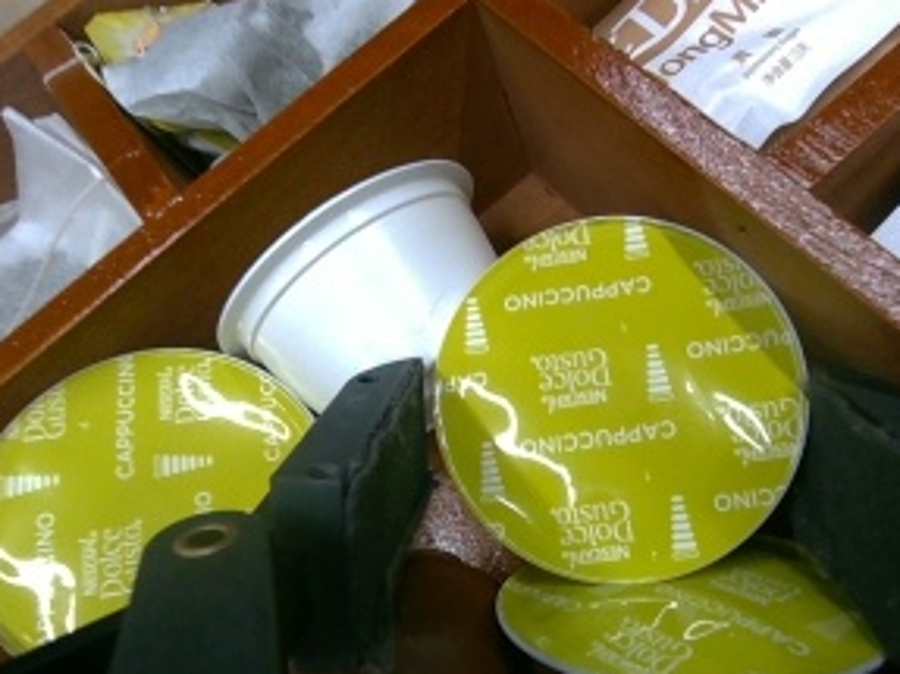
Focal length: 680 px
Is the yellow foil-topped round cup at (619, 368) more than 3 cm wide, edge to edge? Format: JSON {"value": true}
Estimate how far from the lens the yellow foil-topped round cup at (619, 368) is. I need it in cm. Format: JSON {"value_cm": 9.8}
